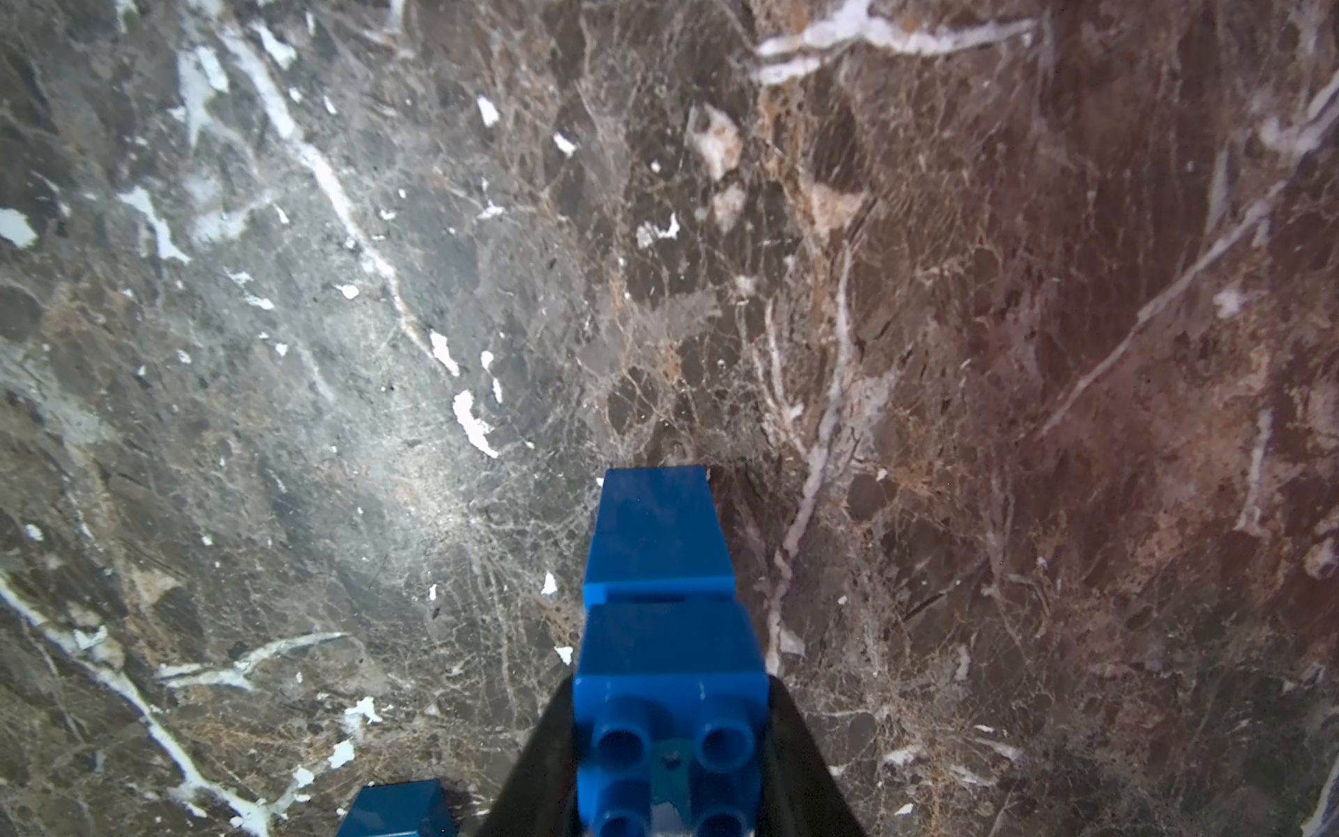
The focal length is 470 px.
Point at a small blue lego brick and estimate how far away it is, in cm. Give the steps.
Position in the image: (392, 809)
Endpoints: (351, 808), (445, 808)
Span in pixels = 445 - 351 = 94 px
Real span ≈ 3.5 cm
Distance from the camera = focal length × real span / span in pixels = 470 × 3.5 / 94 = 17.5 cm
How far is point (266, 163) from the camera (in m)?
0.122
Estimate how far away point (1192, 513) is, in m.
0.163
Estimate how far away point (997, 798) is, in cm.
20.4
